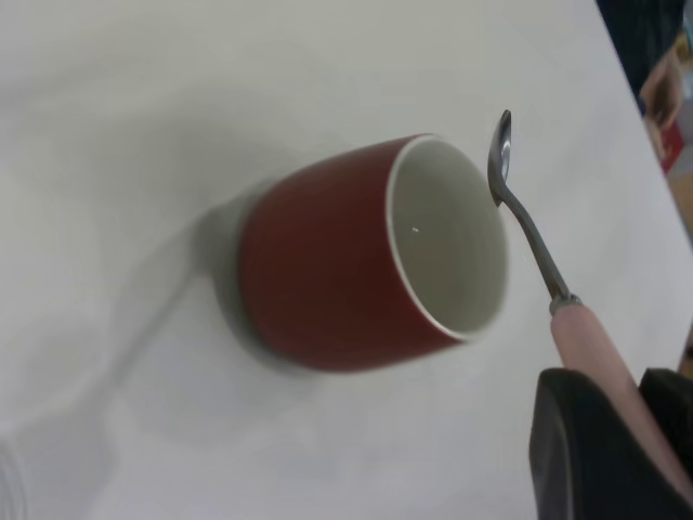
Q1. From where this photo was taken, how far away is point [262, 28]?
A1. about 33.3 centimeters

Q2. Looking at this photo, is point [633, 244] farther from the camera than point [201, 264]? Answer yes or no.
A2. yes

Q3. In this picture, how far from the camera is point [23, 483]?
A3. about 21.2 centimeters

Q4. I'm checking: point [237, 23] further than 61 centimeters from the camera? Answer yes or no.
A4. no

